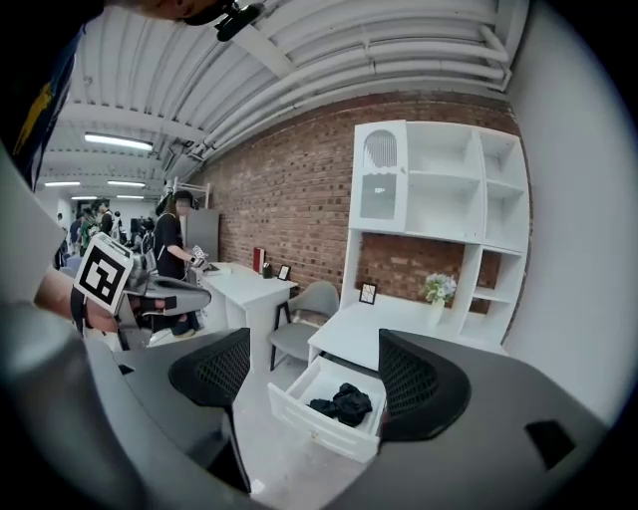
Depth comparison between the point at (234, 152) and the point at (444, 196): which is farther?
The point at (234, 152) lies farther out.

Looking at this photo, what's the depth of the point at (351, 286)? A rough figure will do.
Roughly 102 cm from the viewpoint.

depth of the point at (259, 333)
A rough figure will do.
About 107 cm from the camera.

How far does the camera sit from the point at (209, 149)? A rough figure will do.
The depth is 179 cm.

What is the depth value of the point at (227, 341)? A rough figure will do.
Roughly 7 cm.

Please report the distance between the lens and the point at (226, 179). A rough figure will do.
196 cm.

